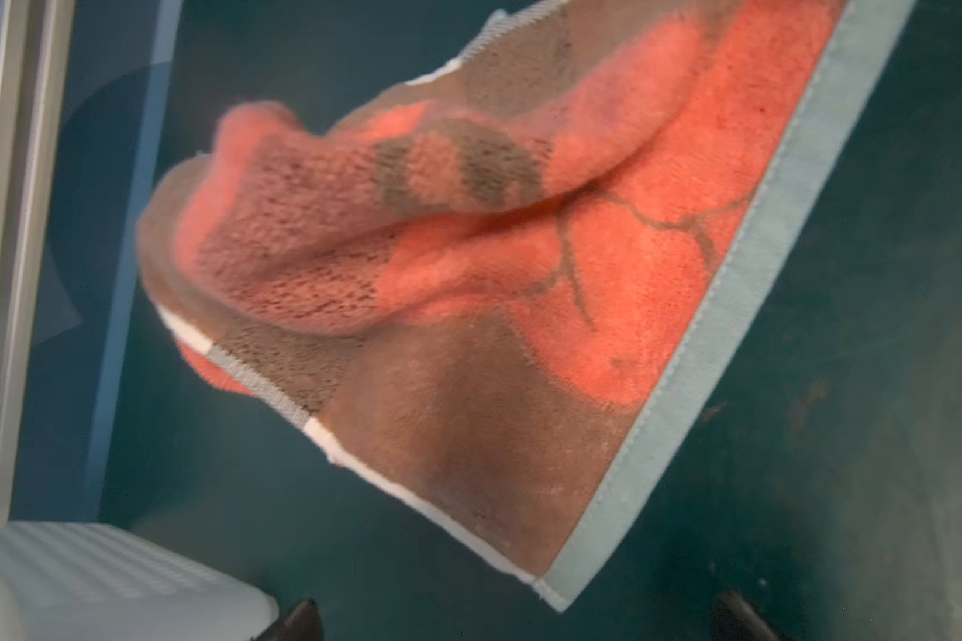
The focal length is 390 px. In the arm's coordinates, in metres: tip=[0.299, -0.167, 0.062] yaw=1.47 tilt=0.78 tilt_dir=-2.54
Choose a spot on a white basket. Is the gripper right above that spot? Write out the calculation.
White basket: at (97, 617)
Spot straight below the gripper: (581, 547)
Offset right in the image ≈ -0.179 m
Offset up in the image ≈ -0.033 m
Image right, in the arm's axes = (cos(yaw), sin(yaw)) = (cos(1.47), sin(1.47)) = (0.101, 0.995)
Image up, in the arm's axes = (-sin(yaw), cos(yaw)) = (-0.995, 0.101)
Move = offset right × image right + offset up × image up = -0.179 × (0.101, 0.995) + (-0.033) × (-0.995, 0.101) = (0.015, -0.181) m
New position = tip + move = (0.299, -0.167) + (0.015, -0.181) = (0.314, -0.348) m
Distance to move = √(0.015² + (-0.181)²) = 0.182 m
Lined up (within 0.02 m)? 0.182 ≥ 0.02, so no
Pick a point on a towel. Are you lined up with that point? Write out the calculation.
Towel: at (441, 274)
Spot straight below the gripper: (581, 547)
Offset right in the image ≈ -0.030 m
Offset up in the image ≈ 0.082 m
Image right, in the arm's axes = (cos(yaw), sin(yaw)) = (cos(1.47), sin(1.47)) = (0.101, 0.995)
Image up, in the arm's axes = (-sin(yaw), cos(yaw)) = (-0.995, 0.101)
Move = offset right × image right + offset up × image up = -0.030 × (0.101, 0.995) + 0.082 × (-0.995, 0.101) = (-0.085, -0.022) m
New position = tip + move = (0.299, -0.167) + (-0.085, -0.022) = (0.214, -0.189) m
Distance to move = √((-0.085)² + (-0.022)²) = 0.088 m
Lined up (within 0.02 m)? 0.088 ≥ 0.02, so no
